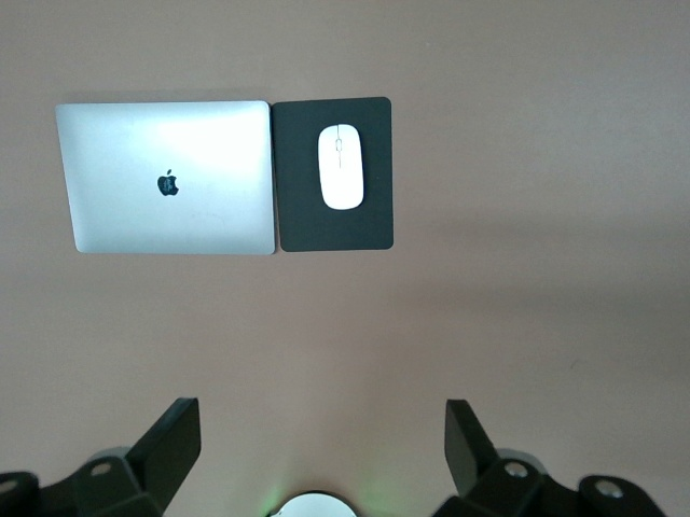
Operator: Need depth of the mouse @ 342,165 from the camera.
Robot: Somewhere near 57.0 centimetres.
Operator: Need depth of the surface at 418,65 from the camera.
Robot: Somewhere near 54.8 centimetres.
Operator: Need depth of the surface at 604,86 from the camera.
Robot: Somewhere near 54.2 centimetres.
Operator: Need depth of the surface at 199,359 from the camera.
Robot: Somewhere near 65.9 centimetres.
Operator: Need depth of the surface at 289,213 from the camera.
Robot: Somewhere near 60.0 centimetres.
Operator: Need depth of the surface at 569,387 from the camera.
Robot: Somewhere near 64.0 centimetres.
